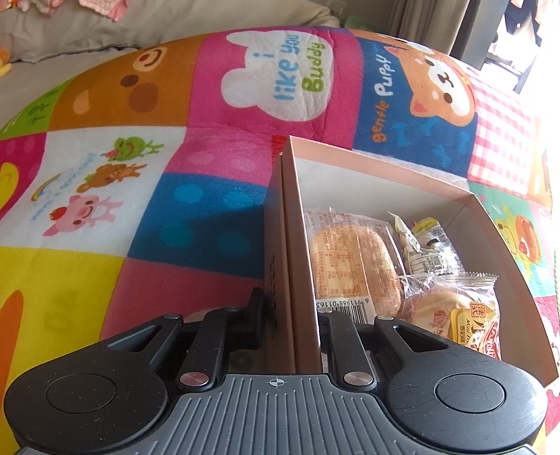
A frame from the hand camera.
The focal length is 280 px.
[request] Who is nearer to the camera, the surface at column 297, row 224 or the surface at column 134, row 281?
[reply] The surface at column 297, row 224
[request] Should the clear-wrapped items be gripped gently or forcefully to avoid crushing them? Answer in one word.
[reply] Gently
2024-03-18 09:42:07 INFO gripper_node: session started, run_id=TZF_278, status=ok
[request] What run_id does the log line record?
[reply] TZF_278
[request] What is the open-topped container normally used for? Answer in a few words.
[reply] Holding or storing items
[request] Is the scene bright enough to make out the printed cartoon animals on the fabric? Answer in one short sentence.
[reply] Yes, the scene is bright enough to see them clearly.
